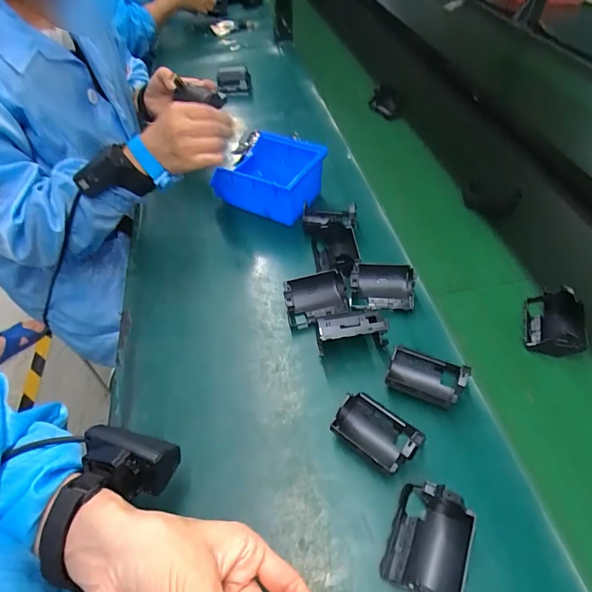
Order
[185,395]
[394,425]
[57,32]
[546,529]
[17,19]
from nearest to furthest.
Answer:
[546,529] → [394,425] → [185,395] → [17,19] → [57,32]

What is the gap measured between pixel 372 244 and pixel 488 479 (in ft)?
1.03

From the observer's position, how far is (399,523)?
31.6 cm

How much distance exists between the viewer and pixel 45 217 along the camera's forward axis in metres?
0.50

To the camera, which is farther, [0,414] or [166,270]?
[166,270]

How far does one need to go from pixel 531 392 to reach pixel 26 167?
2.127ft

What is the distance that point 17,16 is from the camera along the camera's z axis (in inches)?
20.04

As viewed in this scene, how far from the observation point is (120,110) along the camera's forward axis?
25.86 inches

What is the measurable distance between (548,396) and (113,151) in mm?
551

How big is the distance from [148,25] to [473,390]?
119.8 centimetres

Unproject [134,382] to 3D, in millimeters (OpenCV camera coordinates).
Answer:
(-170, 91, 422)

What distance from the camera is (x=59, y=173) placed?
0.49 meters

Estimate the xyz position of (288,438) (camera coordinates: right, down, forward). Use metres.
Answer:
(-0.007, 0.131, 0.371)

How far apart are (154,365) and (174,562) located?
0.794 ft

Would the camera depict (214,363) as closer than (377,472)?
No

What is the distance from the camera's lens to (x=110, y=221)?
534 mm

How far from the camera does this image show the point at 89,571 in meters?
0.23

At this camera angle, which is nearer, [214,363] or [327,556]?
[327,556]

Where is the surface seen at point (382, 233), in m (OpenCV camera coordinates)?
(0.116, -0.083, 0.539)

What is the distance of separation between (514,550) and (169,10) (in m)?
1.49

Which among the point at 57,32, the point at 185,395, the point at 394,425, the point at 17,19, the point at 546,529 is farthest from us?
the point at 57,32

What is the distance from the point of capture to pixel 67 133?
1.855 ft

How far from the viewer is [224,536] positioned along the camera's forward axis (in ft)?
0.82
